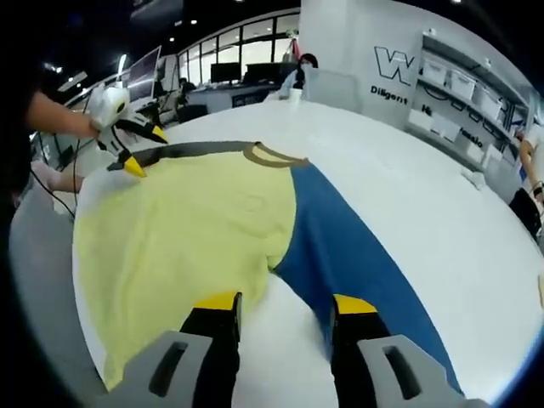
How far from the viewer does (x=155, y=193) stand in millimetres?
242

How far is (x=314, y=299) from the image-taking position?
14.5cm

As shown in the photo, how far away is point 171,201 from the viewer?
0.229 metres

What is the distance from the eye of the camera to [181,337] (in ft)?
0.171

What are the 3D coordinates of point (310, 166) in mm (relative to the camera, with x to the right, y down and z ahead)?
(52, -81, 306)

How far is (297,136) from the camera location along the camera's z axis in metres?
0.430

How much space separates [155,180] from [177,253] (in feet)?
0.591

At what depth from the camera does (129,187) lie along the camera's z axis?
0.842 feet

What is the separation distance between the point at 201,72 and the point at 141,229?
561.4 centimetres

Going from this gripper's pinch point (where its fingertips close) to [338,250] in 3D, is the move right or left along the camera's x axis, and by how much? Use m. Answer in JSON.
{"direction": "right", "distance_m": 0.051}

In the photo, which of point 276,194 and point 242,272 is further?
point 276,194

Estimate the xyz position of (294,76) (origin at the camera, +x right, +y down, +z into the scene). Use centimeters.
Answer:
(15.2, -156.5, 163.2)

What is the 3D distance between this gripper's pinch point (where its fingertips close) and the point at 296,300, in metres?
0.031

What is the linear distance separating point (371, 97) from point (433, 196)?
236.2 centimetres

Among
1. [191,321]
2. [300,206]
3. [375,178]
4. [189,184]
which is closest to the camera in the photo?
[191,321]

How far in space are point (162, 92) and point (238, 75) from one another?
4.461 ft

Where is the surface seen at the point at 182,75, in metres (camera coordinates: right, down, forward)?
(-2.926, -4.056, 3.547)

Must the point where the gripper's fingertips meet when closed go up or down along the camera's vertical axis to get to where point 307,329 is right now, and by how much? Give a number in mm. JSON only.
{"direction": "down", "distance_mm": 43}

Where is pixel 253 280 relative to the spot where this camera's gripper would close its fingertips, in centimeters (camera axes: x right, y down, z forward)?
(-3.6, 0.6, 2.5)

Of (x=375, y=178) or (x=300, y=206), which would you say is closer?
(x=300, y=206)

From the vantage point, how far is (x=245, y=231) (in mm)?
199

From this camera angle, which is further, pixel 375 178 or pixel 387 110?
pixel 387 110

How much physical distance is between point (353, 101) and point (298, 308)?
134.9cm

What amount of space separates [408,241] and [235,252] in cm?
21.9

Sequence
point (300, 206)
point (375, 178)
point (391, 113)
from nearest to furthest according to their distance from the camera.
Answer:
point (300, 206), point (375, 178), point (391, 113)

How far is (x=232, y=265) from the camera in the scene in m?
0.167

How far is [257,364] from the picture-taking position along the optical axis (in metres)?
0.103
